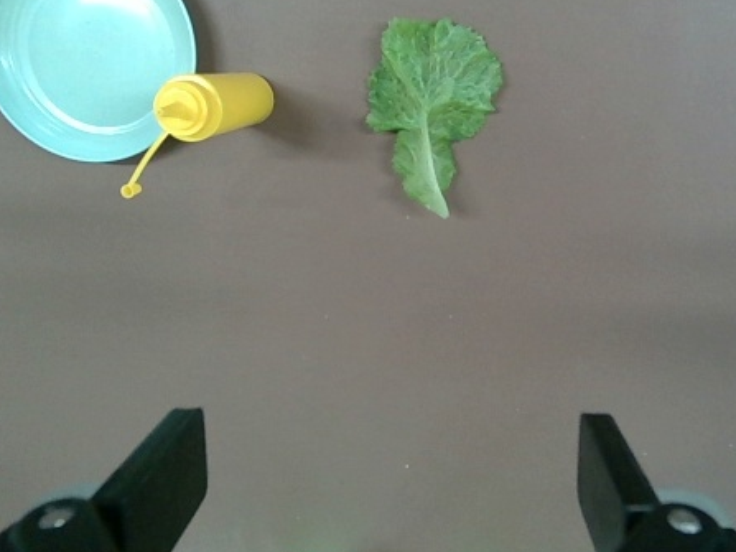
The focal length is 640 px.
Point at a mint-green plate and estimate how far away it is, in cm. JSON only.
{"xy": [83, 27], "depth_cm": 56.9}
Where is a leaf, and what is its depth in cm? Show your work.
Position in the image: (433, 84)
Edges: (395, 171), (458, 26)
Apparent span = √((458 - 395)² + (171 - 26)²) = 158 px
Physical span ≈ 13.9 cm
Distance from the camera = focal length × physical span / apparent span = 640 × 13.9 / 158 = 56.3 cm
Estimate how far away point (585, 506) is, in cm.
14.1
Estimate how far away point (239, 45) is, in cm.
57.3
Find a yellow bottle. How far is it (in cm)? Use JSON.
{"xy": [196, 106], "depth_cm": 43.2}
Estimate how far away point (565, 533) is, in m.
0.66
